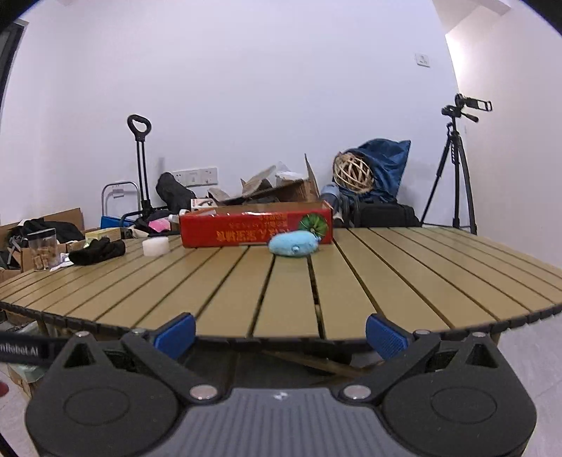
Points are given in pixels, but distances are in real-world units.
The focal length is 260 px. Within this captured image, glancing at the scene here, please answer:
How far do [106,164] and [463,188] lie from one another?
2.085 metres

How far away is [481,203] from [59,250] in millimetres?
2171

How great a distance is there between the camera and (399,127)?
115.6 cm

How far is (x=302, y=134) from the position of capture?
1.202 m

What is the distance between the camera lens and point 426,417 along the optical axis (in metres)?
0.043

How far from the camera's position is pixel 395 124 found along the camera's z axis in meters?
1.154

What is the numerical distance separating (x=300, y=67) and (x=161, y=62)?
82.8cm

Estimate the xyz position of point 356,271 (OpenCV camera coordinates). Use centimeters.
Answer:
(10.5, 2.4, 36.1)

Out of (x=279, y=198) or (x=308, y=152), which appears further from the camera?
(x=308, y=152)

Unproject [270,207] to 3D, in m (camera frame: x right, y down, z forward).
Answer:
(-0.033, -0.135, 0.748)

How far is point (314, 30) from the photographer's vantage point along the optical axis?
1049 millimetres

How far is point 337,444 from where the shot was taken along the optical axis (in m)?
0.040

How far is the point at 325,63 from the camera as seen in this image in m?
1.098

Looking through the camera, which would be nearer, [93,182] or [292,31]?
[292,31]

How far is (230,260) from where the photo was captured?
1.471ft

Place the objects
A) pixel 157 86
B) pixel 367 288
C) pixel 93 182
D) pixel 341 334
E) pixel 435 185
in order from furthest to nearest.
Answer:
pixel 93 182 → pixel 157 86 → pixel 435 185 → pixel 367 288 → pixel 341 334

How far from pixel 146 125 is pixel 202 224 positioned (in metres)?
0.914

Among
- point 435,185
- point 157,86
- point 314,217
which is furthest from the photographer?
point 157,86

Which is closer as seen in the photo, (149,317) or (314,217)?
(149,317)

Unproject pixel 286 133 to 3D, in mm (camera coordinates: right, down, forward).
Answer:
(22, -599, 1207)

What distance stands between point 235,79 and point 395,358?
1.463 m

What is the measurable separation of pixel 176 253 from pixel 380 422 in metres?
0.535

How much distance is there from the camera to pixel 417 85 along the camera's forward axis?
1.084 metres
